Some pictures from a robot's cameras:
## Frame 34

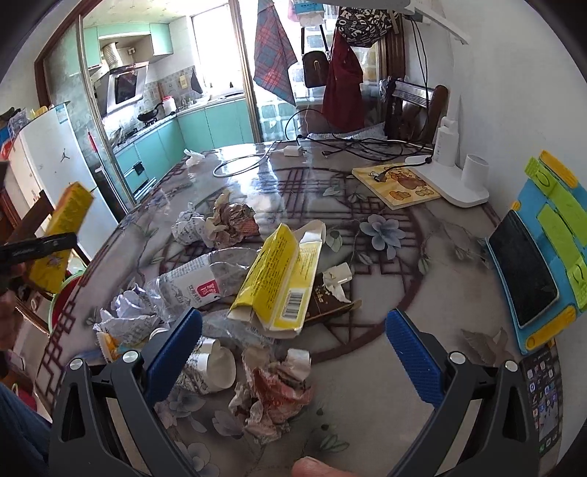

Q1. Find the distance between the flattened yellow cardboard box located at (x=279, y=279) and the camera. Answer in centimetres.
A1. 22.2 cm

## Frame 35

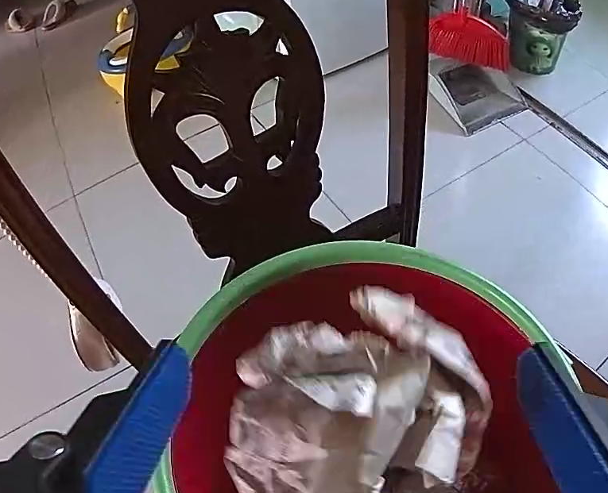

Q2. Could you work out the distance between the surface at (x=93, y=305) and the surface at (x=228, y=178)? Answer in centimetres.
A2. 15.1 cm

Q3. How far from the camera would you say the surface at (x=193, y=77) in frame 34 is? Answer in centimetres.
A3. 227.7 cm

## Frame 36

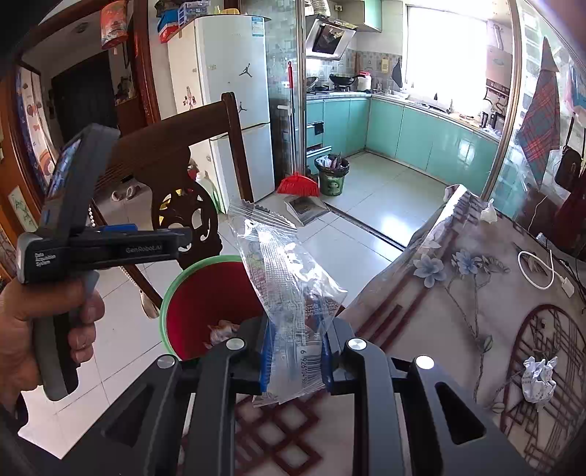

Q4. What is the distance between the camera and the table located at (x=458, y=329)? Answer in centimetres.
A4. 22.5 cm

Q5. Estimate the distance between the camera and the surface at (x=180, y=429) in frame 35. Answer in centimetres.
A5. 27.0 cm

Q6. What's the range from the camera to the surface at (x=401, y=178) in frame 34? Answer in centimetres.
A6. 42.5 cm

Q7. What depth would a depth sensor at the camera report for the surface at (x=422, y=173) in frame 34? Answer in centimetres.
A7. 41.4 cm

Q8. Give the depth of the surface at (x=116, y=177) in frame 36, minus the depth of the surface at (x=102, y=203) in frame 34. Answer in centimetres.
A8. -104.3 cm

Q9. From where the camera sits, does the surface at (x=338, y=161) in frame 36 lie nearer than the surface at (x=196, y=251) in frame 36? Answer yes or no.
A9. no

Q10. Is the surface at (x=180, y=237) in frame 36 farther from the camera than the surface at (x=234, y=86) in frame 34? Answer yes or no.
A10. no

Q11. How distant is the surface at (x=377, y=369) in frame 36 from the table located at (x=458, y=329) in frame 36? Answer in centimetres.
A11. 26.0 cm

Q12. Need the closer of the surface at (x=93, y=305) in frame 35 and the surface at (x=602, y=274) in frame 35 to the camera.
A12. the surface at (x=93, y=305) in frame 35

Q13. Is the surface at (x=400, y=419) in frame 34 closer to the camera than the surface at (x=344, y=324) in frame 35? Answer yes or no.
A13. yes

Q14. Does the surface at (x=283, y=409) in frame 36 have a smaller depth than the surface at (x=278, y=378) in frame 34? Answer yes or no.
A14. no

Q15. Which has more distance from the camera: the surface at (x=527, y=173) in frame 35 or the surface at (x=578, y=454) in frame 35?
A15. the surface at (x=527, y=173) in frame 35

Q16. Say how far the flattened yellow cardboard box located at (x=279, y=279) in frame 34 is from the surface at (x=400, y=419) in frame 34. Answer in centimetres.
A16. 18.9 cm

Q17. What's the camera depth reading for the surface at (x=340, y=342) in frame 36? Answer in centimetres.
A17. 8.2 cm

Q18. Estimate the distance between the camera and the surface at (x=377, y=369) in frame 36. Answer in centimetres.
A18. 6.2 cm

